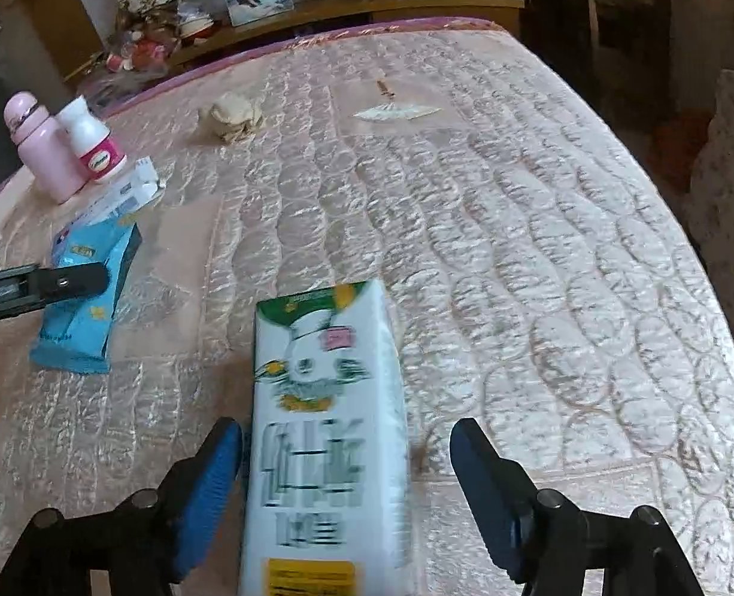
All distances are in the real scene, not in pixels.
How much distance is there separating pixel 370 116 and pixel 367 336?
237 millimetres

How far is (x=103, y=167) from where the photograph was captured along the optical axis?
0.323m

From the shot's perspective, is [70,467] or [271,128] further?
[271,128]

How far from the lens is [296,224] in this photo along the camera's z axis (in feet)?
0.707

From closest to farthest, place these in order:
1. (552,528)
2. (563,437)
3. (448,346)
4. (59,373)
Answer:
(552,528), (563,437), (448,346), (59,373)

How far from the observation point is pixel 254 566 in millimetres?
81

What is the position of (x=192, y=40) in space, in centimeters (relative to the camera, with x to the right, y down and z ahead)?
(-65.0, -103.9, 107.1)

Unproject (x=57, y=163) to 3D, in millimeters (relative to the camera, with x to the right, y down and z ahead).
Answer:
(-372, -179, 312)

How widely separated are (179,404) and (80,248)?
15.4cm

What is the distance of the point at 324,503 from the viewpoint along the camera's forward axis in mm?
90

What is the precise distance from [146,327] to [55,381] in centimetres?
8.7

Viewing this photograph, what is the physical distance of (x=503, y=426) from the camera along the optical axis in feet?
0.421

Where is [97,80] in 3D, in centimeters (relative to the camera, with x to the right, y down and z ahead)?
(-108.3, -95.1, 102.8)

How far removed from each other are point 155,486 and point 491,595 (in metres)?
0.147

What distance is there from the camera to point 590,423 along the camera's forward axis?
122mm

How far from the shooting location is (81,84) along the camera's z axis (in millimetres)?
1038

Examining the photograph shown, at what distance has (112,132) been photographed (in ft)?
1.532

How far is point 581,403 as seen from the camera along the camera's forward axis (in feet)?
0.417

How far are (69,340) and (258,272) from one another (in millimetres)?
124

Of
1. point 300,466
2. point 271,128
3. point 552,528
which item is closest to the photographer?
point 552,528

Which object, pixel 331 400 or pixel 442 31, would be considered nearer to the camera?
pixel 331 400

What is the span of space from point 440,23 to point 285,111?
1.241ft

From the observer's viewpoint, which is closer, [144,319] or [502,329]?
[502,329]
